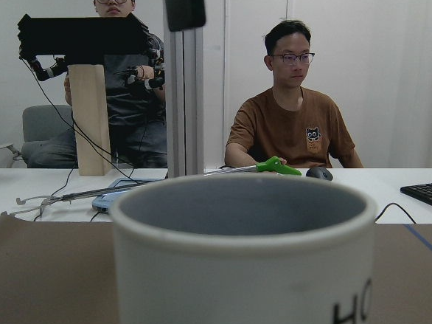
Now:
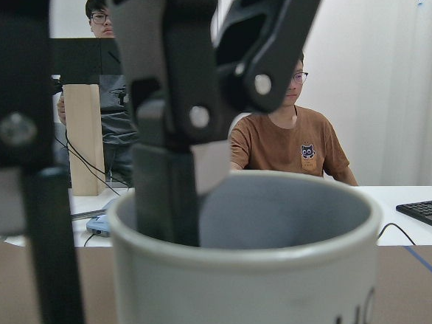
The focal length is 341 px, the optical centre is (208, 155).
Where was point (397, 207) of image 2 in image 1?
[402, 189]
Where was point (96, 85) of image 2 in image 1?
[102, 66]
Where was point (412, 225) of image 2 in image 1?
[414, 206]
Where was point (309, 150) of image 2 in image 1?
[314, 132]
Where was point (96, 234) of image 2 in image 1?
[102, 212]
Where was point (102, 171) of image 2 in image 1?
[108, 152]
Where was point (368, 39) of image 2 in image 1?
[378, 19]
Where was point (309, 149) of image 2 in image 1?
[315, 132]
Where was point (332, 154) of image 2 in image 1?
[337, 137]
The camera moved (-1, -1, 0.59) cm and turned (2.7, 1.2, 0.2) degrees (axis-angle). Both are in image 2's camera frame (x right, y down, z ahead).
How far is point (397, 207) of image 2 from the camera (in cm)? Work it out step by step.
In image 1: (402, 189)
Lens distortion: small
Corrected for the turn = (402, 189) rotated by (-2.7, -1.2, -0.2) degrees = (394, 204)
Shift in x = 394 - 397 = -3 px, too small to triangulate
Depth by eye ≈ 107.2 cm
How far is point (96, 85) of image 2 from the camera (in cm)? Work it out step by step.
In image 1: (102, 66)
Lens distortion: small
Corrected for the turn = (102, 66) rotated by (-2.7, -1.2, -0.2) degrees = (95, 83)
Shift in y = 83 - 85 = -2 px, too small to triangulate
Depth by eye ≈ 121.3 cm
